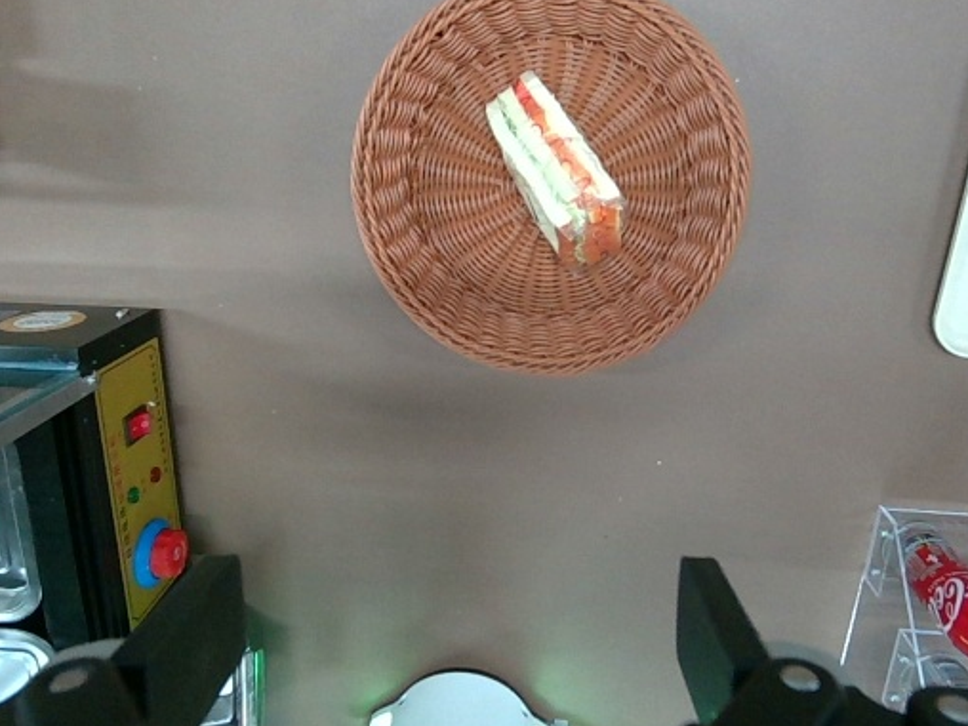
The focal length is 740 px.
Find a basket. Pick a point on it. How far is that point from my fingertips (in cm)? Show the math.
Where the fingertips would meet: pixel (466, 569), depth: about 16.3 cm
Basket: pixel (422, 254), depth: about 59.4 cm
Forward = object depth - fingertip depth = 59.4 - 16.3 = 43.1 cm
Right of the fingertips: about -6.8 cm
Down from the fingertips: about -11.5 cm
Straight-line distance = sqrt(forward^2 + right^2 + down^2) = sqrt(43.1^2 + (-6.8)^2 + (-11.5)^2) = 45.1 cm
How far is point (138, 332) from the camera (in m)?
0.607
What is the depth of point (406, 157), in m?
0.578
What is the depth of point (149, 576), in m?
0.624
